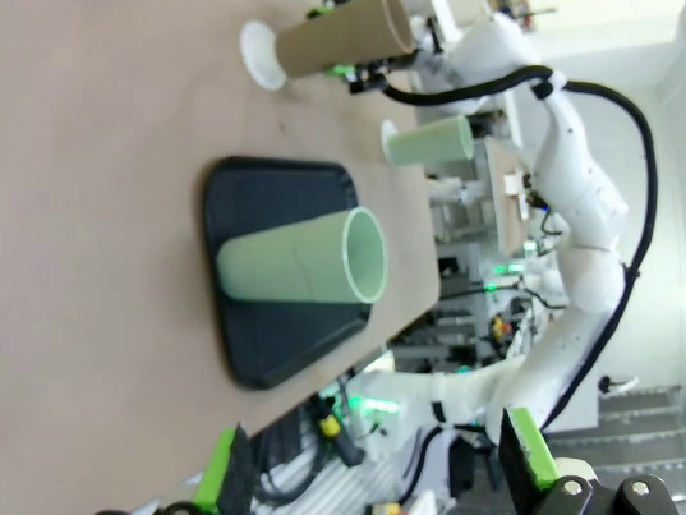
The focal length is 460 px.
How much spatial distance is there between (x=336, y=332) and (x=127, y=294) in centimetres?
35.3

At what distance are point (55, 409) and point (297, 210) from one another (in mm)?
394

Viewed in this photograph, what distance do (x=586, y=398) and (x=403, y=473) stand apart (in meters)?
1.448

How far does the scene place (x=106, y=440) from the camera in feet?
1.091

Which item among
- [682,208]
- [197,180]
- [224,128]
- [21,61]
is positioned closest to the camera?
[21,61]

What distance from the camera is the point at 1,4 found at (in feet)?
0.857

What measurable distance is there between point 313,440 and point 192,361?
0.492m

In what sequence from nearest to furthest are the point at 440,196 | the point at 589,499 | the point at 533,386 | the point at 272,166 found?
the point at 589,499 < the point at 272,166 < the point at 533,386 < the point at 440,196

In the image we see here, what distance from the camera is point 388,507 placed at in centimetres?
100.2

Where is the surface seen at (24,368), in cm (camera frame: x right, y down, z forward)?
(-23.3, 8.2, 28.0)

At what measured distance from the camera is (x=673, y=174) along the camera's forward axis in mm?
3734

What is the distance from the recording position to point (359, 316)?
0.732 metres

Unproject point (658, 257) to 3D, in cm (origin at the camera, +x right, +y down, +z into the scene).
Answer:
(318.1, -0.2, 395.2)

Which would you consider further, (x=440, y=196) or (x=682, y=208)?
(x=682, y=208)

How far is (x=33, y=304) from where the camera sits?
0.965ft

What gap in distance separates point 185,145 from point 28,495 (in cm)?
35.7

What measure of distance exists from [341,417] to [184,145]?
2.197 ft

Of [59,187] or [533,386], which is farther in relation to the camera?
[533,386]

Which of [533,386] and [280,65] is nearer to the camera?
[280,65]

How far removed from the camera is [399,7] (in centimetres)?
53.2

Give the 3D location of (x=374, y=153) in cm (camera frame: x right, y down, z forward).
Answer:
(6.0, -19.3, 85.6)

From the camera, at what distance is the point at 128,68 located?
1.259 ft

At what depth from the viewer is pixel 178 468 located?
15.51 inches
